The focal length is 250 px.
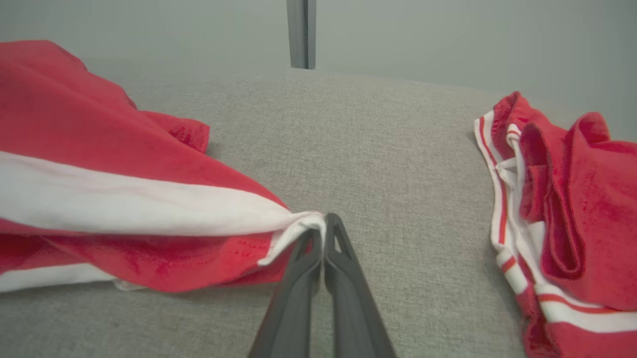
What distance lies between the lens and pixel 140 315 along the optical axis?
111 millimetres

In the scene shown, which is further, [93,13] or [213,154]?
[93,13]

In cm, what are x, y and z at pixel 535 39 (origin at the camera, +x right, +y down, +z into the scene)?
(46.3, -33.2, 48.8)

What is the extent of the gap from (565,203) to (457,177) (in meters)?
0.064

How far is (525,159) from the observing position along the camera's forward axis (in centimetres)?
15.8

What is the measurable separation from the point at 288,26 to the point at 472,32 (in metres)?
0.406

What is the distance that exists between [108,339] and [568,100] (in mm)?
877

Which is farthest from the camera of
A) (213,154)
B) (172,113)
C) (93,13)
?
(93,13)

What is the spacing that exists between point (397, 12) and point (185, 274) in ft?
2.063

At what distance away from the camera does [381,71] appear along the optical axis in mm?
599

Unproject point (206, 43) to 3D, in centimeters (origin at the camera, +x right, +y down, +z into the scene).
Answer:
(-28.5, -40.3, 63.7)

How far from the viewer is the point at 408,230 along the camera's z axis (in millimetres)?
142

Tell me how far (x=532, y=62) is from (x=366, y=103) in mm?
547

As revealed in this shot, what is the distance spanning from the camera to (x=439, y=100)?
27.0cm

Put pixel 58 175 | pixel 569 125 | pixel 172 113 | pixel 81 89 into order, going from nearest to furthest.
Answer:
1. pixel 58 175
2. pixel 81 89
3. pixel 172 113
4. pixel 569 125

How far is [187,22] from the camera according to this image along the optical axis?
0.605 meters

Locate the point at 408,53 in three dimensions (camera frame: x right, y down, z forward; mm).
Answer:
(216, -332, 561)

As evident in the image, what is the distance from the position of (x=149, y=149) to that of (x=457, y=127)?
0.238m

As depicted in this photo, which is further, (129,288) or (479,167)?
(479,167)

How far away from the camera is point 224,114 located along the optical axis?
22.0 centimetres

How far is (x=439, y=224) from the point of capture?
5.73 inches

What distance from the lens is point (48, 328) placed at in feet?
0.349

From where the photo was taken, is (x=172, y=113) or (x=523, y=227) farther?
(x=172, y=113)
